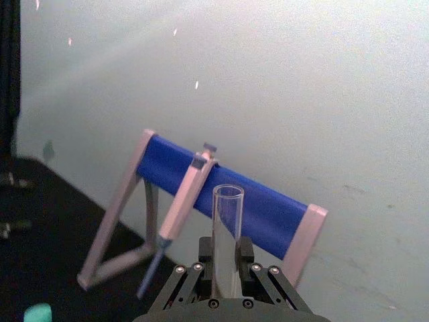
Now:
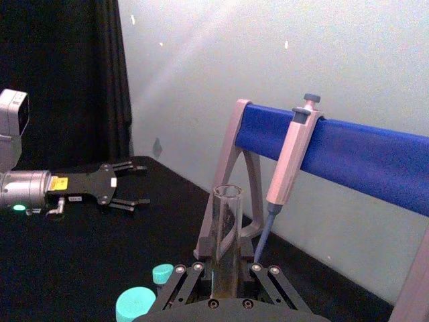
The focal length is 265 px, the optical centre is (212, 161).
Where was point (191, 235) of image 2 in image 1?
[77, 259]
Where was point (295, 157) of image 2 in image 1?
[189, 198]
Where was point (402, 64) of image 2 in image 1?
[281, 128]
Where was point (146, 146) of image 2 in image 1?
[34, 146]
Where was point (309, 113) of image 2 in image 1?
[205, 161]
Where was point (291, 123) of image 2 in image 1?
[190, 167]
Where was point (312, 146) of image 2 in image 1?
[205, 189]
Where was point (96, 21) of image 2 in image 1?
out of view
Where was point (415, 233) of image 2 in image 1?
[276, 262]
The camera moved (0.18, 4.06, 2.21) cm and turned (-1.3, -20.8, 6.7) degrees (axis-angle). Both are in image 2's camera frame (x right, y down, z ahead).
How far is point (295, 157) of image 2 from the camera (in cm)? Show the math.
Same point in image 1: (189, 198)
Lens distortion: small
Without the rotation = (189, 198) rotated by (1.3, 20.8, -6.7) degrees = (291, 190)
Disparity in y = 190 - 157 = 33 px
Pixels from centre = 190 - 161 = 29 px
Depth = (focal length * move down - pixels from centre * move ahead) / disparity = (265 * 4.06 - 29 * 2.21) / 33 = (1075.9 - 64.09) / 33 = 1011.81 / 33 = 30.7 cm
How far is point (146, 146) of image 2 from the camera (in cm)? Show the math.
Same point in image 1: (34, 146)
Lens distortion: small
Without the rotation = (34, 146) rotated by (1.3, 20.8, -6.7) degrees = (149, 155)
Disparity in y = 155 - 146 = 9 px, too small to triangulate
Depth by eye: about 96.3 cm
